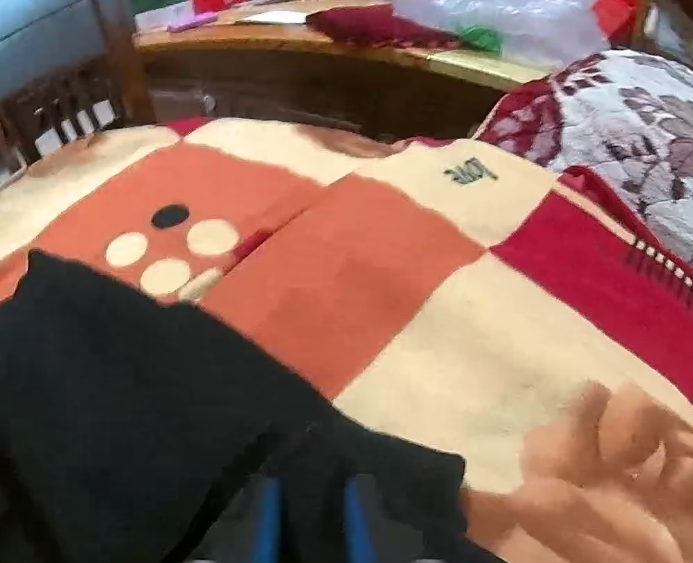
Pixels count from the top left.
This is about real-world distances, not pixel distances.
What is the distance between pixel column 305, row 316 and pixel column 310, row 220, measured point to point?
7cm
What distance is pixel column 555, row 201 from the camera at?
31cm
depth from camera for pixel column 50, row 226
31cm
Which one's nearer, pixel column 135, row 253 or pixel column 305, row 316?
pixel column 305, row 316
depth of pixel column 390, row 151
36cm
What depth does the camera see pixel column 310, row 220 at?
25cm
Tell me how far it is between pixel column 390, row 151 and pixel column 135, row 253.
22cm
